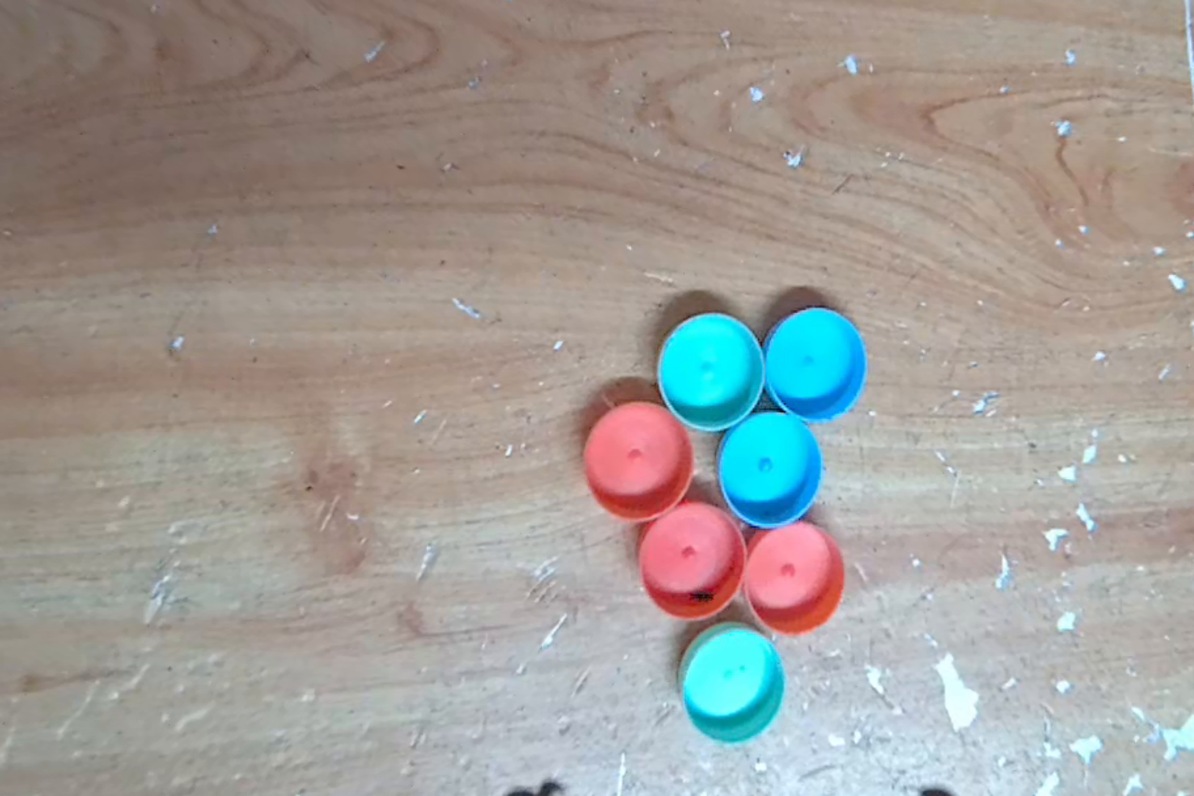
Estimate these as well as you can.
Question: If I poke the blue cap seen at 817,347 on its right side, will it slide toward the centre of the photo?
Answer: yes

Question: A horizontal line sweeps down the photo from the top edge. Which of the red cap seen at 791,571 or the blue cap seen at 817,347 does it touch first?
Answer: the blue cap

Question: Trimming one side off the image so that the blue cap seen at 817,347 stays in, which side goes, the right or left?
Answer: left

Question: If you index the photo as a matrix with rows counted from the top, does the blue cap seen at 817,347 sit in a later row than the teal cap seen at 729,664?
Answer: no

